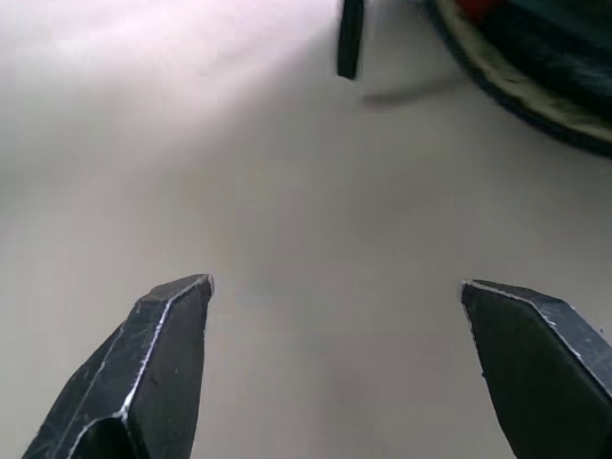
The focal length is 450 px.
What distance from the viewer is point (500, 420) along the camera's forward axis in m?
0.08

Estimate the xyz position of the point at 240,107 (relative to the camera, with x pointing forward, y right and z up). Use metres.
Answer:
(0.219, -0.032, 0.059)

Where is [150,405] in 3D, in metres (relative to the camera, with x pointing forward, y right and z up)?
(0.061, -0.022, -0.024)

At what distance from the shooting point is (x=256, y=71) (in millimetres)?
230

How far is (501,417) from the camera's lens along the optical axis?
8.1cm

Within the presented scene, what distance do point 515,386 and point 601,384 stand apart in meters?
0.02

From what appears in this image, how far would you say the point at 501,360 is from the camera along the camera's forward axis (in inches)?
3.25

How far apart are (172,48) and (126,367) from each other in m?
0.23

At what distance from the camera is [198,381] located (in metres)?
0.08

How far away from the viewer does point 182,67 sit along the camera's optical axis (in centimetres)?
24.1

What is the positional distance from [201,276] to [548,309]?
0.216ft

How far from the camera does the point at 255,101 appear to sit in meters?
0.22

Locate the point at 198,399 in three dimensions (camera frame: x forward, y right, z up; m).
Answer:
(0.080, -0.019, -0.030)

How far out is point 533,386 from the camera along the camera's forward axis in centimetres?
7.2

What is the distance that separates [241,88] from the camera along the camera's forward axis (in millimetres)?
226

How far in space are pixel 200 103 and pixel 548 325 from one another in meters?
0.20

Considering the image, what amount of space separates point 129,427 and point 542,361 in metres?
0.06
